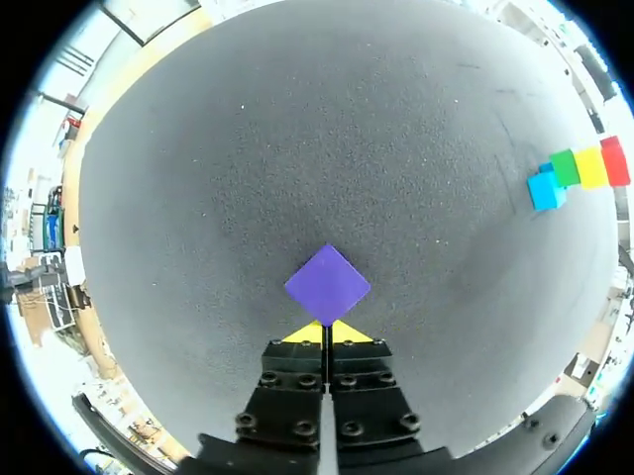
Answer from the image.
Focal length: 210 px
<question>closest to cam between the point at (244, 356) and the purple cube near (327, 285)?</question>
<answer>The purple cube near (327, 285) is closest.</answer>
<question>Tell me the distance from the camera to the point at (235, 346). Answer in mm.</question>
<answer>Estimated at 127 mm.</answer>
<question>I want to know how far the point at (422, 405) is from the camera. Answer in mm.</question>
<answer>Looks like 126 mm.</answer>
